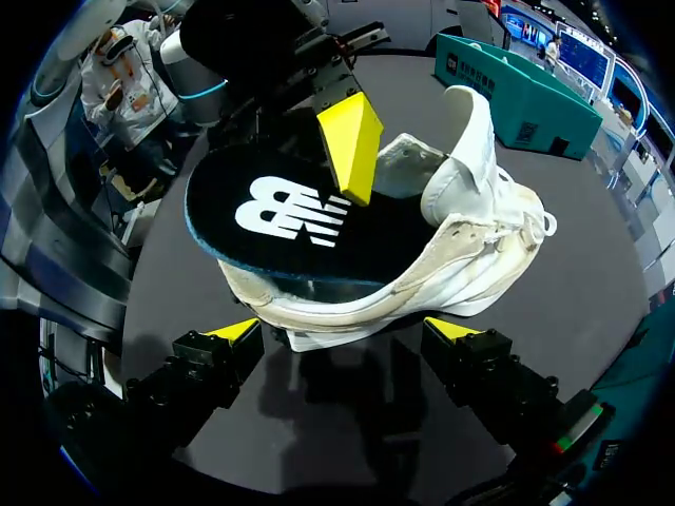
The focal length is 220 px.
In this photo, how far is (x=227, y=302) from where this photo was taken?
0.665 ft

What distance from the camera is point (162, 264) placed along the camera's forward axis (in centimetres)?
23.6

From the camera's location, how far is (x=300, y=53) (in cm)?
8.9

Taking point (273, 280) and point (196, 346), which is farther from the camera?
point (273, 280)

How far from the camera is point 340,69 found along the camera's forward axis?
8.4cm

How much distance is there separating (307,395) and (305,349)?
0.140ft

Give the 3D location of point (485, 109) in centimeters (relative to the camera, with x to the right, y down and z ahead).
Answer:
(5.9, -5.5, 6.6)

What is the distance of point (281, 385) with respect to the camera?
15.9 centimetres

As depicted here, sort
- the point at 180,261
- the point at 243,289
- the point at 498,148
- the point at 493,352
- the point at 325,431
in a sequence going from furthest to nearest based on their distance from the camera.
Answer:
the point at 498,148 > the point at 180,261 > the point at 325,431 > the point at 243,289 > the point at 493,352

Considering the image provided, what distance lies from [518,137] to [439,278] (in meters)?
0.35

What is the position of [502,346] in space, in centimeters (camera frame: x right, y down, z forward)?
(6.0, 3.9, 6.1)

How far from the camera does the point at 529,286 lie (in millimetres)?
172

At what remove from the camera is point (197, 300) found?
20.5 centimetres

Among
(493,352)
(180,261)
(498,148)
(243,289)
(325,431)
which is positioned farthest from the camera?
(498,148)

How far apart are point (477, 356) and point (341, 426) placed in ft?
0.47

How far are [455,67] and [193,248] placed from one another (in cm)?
62.1

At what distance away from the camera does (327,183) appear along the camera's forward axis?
0.341ft

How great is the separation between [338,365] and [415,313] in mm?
79

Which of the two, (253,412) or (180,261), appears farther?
(180,261)

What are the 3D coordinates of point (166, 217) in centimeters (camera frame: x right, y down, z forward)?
(-28.6, -4.0, 28.0)

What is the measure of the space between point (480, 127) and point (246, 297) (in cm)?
13.0

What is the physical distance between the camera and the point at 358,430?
5.25 inches

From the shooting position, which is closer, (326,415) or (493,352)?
(493,352)
